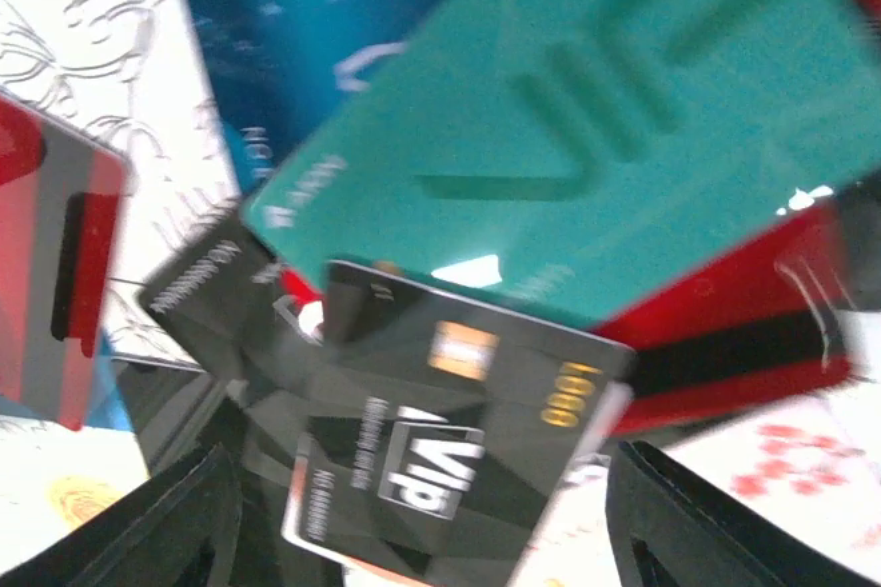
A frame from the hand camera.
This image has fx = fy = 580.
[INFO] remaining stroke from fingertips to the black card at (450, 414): 2.0cm.
